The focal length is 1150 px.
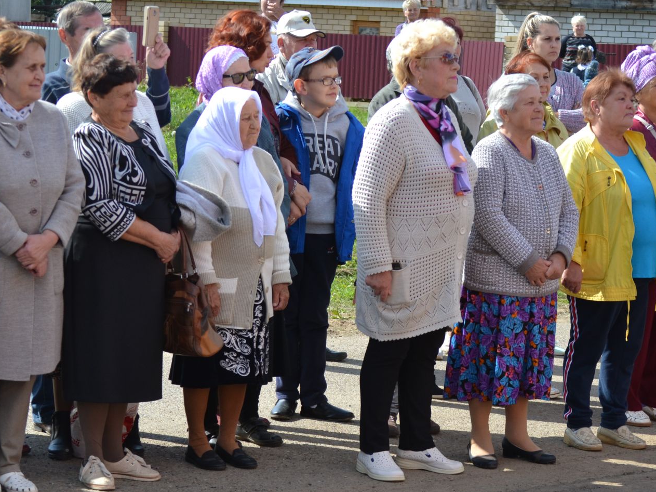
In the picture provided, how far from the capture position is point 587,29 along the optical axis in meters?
22.6

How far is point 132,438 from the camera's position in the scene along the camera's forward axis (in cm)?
563

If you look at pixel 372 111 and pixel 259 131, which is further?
pixel 372 111

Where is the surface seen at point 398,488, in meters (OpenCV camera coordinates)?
(0.33, 1.15, 5.47)

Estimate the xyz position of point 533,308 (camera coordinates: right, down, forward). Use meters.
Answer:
(1.03, 0.31, 5.82)

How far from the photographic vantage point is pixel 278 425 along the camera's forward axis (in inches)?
254

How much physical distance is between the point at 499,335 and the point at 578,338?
2.21ft

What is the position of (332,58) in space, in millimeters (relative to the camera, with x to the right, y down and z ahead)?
(22, -1000, 6169)

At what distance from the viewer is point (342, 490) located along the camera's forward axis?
17.7 ft

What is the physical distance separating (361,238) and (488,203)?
73 centimetres

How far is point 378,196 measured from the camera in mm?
5409

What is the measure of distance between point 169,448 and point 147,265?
3.98ft

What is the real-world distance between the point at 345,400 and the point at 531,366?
5.01 feet

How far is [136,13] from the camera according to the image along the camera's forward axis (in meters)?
33.4

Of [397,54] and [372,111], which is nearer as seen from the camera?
[397,54]

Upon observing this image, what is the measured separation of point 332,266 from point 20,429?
7.03 feet

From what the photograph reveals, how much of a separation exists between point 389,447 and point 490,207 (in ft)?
4.44

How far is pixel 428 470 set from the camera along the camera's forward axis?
18.8ft

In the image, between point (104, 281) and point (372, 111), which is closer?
point (104, 281)

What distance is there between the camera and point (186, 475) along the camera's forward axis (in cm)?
545

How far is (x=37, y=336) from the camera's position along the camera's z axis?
16.0 ft
